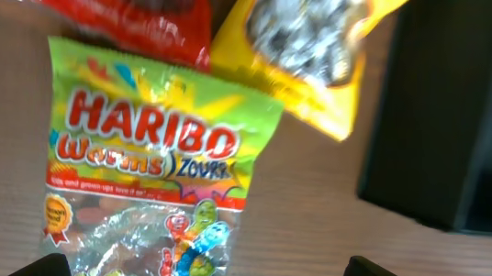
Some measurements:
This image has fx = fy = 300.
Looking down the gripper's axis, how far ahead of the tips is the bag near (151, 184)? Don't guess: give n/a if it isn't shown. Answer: approximately 95 mm
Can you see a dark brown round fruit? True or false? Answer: false
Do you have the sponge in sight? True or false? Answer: false
